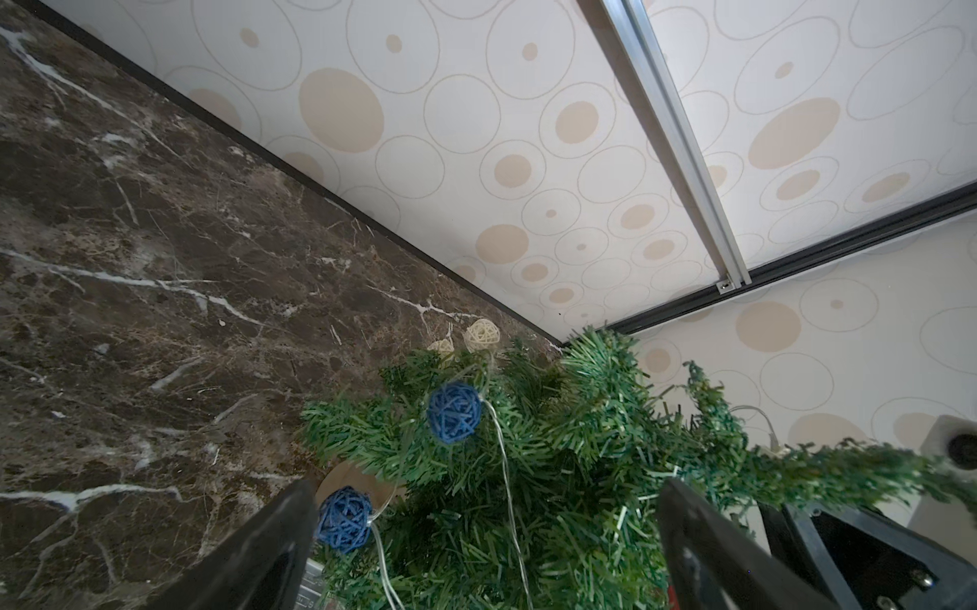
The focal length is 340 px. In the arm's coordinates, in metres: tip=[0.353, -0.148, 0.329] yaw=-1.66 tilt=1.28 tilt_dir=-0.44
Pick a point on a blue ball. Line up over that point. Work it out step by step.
Blue ball: at (453, 407)
Spot straight below the gripper: (173, 552)
Error right in the image: about 0.034 m
Error up in the image: about 0.047 m
Image right, in the arm's axes = (cos(yaw), sin(yaw)) = (cos(-1.66), sin(-1.66)) = (-0.089, -0.996)
Image up, in the arm's axes = (-sin(yaw), cos(yaw)) = (0.996, -0.089)
Move = error right * image right + error up * image up = 0.034 * (-0.089, -0.996) + 0.047 * (0.996, -0.089) = (0.044, -0.038) m
New position = tip + move = (0.353, -0.148) + (0.044, -0.038) = (0.397, -0.186) m
Length of the move = sqrt(0.044^2 + (-0.038)^2) = 0.058 m
Lined up before the move (within 0.02 m)? 0.058 >= 0.02, so no
